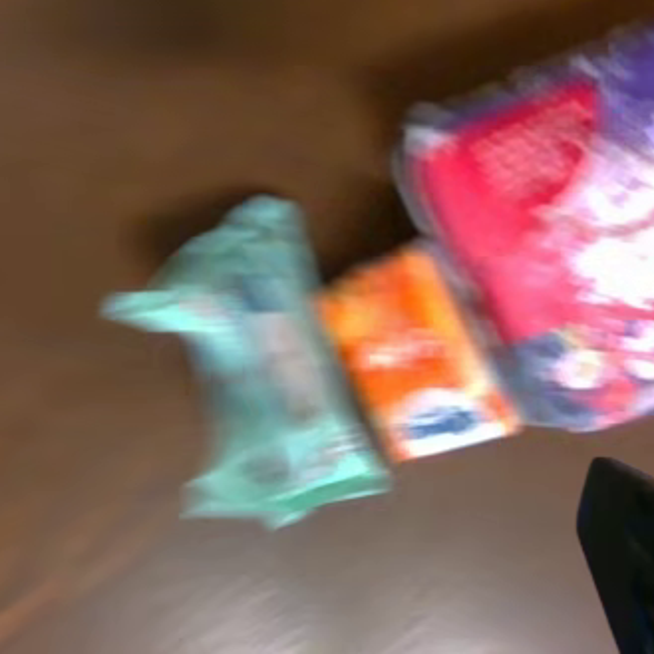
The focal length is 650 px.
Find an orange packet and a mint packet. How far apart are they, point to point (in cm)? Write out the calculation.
Orange packet: at (416, 362), depth ≈ 24.6 cm
Mint packet: at (227, 297), depth ≈ 25.1 cm
Difference across the image ≈ 7.6 cm
Depth difference = 25.1 - 24.6 = 0.5 cm
Total distance = √(difference across the image² + depth difference²) = √(7.6² + 0.5²) = 7.6 cm
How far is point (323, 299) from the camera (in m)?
0.264
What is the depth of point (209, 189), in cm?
28.9
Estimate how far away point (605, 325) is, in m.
0.207
